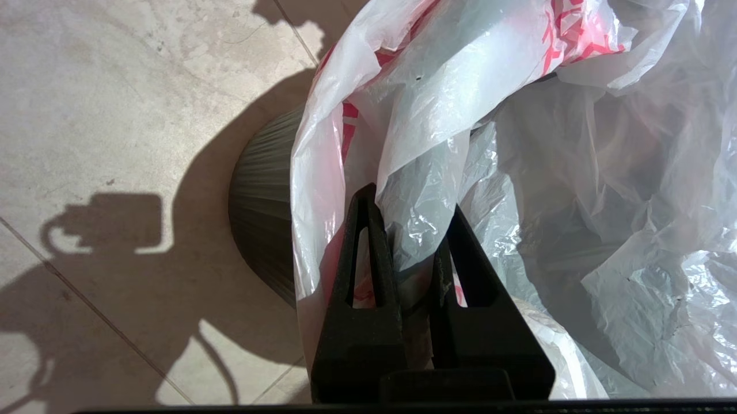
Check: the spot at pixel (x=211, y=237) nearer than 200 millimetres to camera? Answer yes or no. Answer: No
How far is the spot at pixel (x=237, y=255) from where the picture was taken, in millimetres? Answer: 376
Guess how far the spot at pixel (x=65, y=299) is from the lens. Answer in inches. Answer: 12.4
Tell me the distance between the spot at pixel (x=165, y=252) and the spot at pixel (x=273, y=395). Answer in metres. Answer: 0.189
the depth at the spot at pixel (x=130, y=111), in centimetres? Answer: 33.4
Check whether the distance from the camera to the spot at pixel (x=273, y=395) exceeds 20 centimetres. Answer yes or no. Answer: Yes
